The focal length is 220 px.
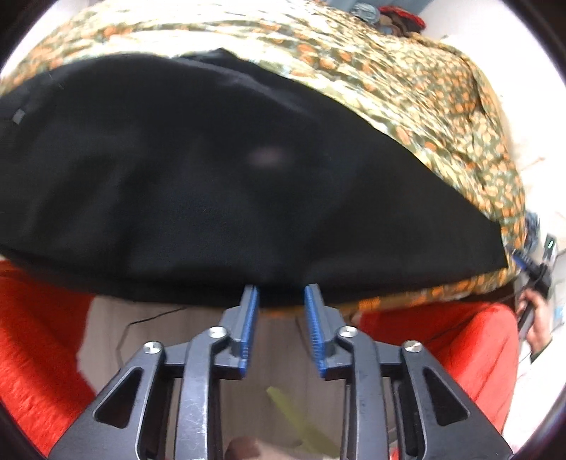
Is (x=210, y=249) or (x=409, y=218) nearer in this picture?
(x=210, y=249)

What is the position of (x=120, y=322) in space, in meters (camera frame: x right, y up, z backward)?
(-0.442, -0.243, -0.448)

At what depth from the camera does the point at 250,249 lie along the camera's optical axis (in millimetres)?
126

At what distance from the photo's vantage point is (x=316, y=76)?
27.8 centimetres

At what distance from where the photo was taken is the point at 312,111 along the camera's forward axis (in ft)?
0.613

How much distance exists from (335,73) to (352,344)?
450 mm

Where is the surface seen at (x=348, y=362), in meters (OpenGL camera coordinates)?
(0.024, -0.045, -0.065)

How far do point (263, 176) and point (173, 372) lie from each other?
12.8cm

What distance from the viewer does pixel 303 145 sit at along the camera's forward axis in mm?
167

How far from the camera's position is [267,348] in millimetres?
578

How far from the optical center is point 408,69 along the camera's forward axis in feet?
2.138

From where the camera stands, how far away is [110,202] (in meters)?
0.108

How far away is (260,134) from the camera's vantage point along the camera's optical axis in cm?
15.6

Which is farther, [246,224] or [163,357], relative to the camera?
[246,224]

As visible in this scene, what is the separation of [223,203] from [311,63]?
0.352 m

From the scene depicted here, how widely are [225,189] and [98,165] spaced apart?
94 millimetres

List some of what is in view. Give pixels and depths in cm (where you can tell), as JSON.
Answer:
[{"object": "orange-and-green quilt", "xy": [424, 88], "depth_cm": 62.2}, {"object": "black pants", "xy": [230, 176], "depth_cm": 14.1}, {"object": "thin cable", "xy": [151, 318]}]

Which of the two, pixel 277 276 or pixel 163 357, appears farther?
pixel 277 276
